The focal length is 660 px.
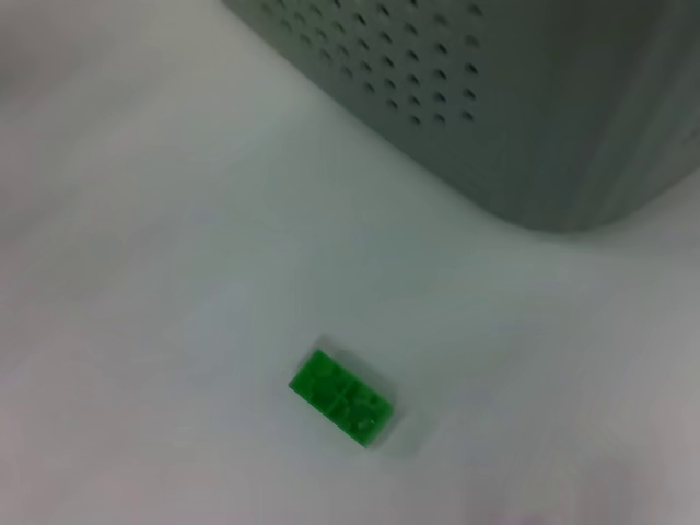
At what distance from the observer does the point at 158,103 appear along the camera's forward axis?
0.934 feet

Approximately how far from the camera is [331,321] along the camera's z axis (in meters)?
0.240

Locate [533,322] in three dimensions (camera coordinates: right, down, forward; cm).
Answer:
(6.2, 2.0, 23.2)

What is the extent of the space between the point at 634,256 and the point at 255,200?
0.469 feet

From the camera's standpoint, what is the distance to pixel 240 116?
27.8cm

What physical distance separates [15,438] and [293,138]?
0.498 ft

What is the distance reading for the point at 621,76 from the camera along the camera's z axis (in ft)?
0.480

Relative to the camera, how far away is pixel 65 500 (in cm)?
22.7

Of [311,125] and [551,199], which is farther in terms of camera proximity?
[311,125]

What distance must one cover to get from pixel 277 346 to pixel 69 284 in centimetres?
8.7

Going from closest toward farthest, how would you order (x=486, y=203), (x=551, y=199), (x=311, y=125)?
(x=551, y=199)
(x=486, y=203)
(x=311, y=125)

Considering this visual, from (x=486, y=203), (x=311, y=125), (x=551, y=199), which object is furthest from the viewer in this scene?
(x=311, y=125)

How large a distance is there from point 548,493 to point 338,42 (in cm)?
16.1

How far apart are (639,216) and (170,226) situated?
177 millimetres

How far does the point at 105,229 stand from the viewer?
10.42 inches

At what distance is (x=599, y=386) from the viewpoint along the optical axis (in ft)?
0.728

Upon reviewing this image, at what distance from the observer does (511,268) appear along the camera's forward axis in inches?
9.46

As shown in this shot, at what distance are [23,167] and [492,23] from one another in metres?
0.215

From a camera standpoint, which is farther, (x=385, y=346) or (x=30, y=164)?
(x=30, y=164)

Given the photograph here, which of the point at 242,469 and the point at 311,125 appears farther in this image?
the point at 311,125

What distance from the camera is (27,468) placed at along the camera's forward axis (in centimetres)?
23.3

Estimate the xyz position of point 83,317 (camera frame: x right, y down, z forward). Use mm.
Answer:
(-103, 20, 252)

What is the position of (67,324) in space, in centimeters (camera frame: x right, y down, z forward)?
(-10.9, 2.2, 25.1)
